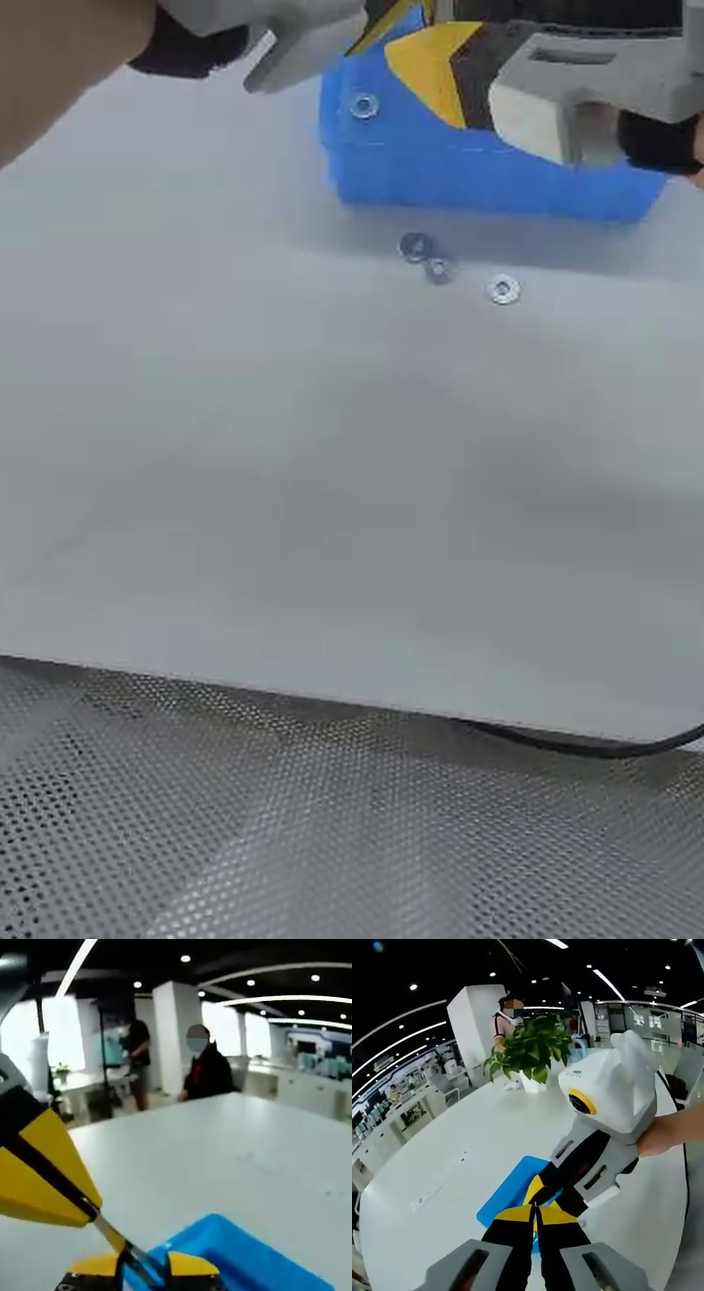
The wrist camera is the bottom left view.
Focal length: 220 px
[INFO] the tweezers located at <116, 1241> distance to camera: 85 mm
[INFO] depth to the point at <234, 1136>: 589 mm
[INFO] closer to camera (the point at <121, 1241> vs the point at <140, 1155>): the point at <121, 1241>
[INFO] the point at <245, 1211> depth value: 304 mm
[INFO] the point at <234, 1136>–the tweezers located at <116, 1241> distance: 539 mm
